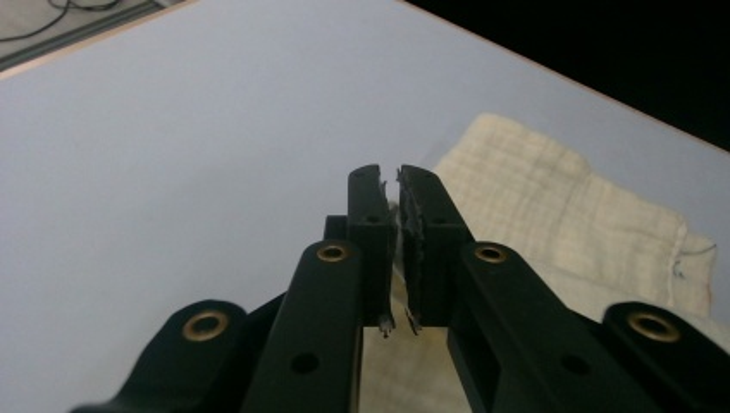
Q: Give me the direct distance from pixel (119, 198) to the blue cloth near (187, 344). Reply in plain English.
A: I can't spot any blue cloth.
Q: What's the camera depth reading for the cloth near (558, 197)? Reply in plain English.
A: The depth of the cloth near (558, 197) is 8.3 inches.
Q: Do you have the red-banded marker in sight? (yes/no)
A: no
